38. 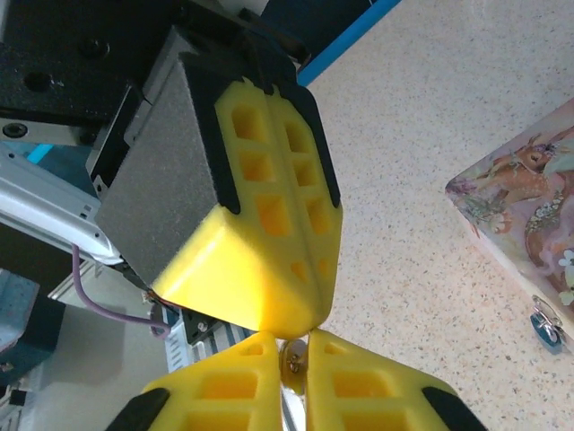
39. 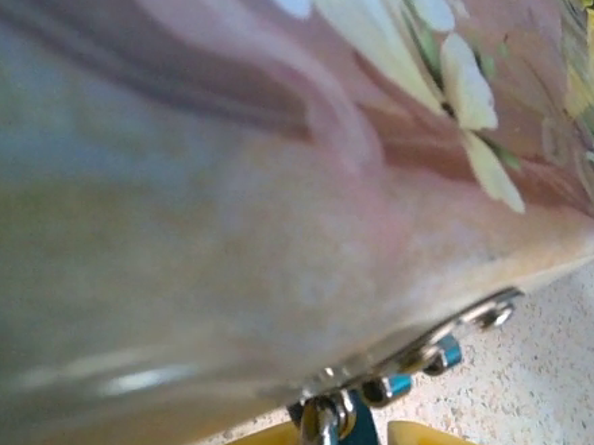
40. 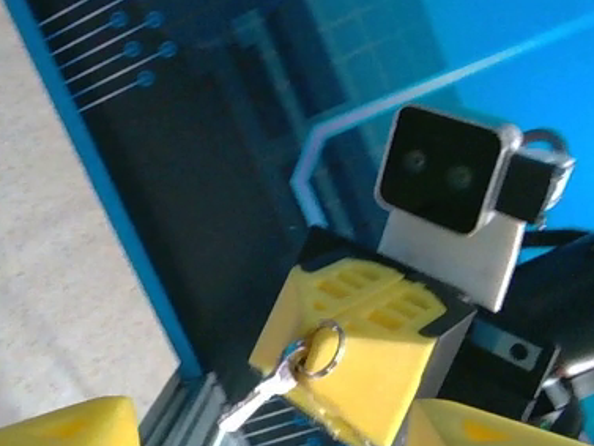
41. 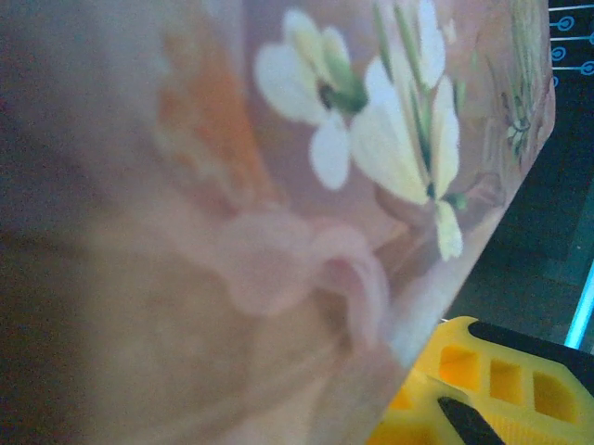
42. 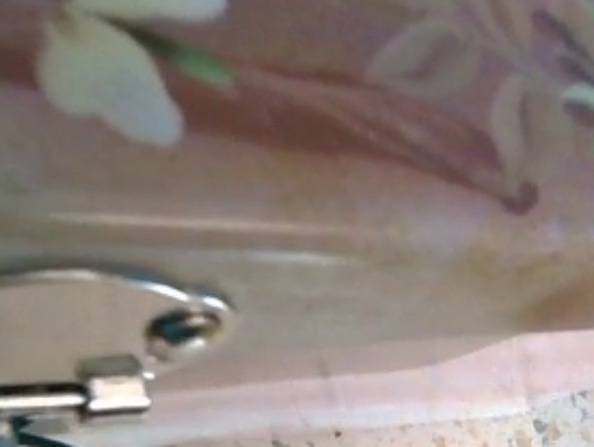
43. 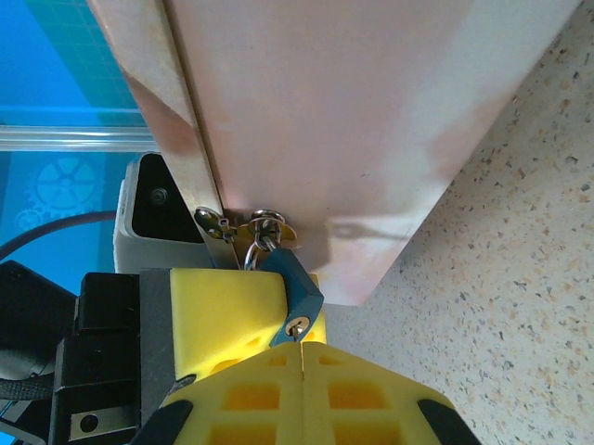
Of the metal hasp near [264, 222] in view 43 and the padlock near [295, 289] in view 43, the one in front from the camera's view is the padlock.
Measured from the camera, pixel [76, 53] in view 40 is 71.1 cm away.
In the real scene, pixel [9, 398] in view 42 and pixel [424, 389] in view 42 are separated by 9.6 cm, point to point.
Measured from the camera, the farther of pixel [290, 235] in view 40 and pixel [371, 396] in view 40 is pixel [290, 235] in view 40.
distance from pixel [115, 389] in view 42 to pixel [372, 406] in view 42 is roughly 8.1 cm
